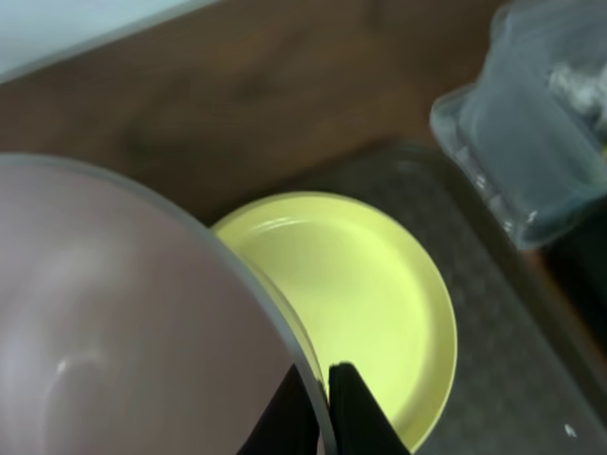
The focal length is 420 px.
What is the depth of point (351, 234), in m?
0.303
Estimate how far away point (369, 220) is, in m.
0.301
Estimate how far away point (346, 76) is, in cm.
36.4
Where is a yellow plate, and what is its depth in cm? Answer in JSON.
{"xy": [345, 261], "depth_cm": 30.1}
